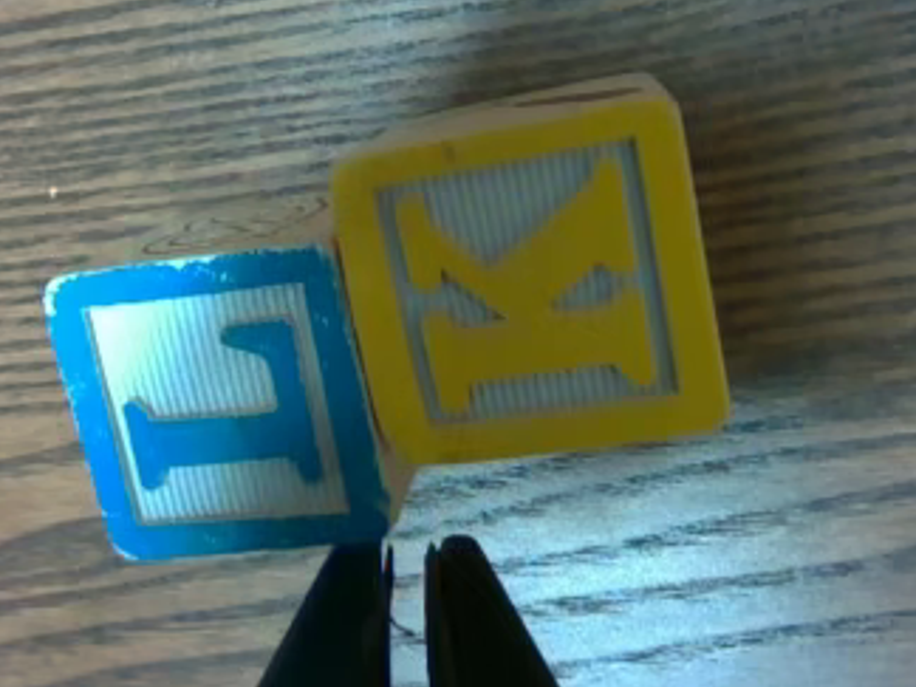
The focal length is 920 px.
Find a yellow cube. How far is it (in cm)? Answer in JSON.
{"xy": [513, 204], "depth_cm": 7.5}
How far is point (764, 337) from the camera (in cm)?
10.6
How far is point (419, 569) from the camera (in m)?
0.12
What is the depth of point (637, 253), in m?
0.07
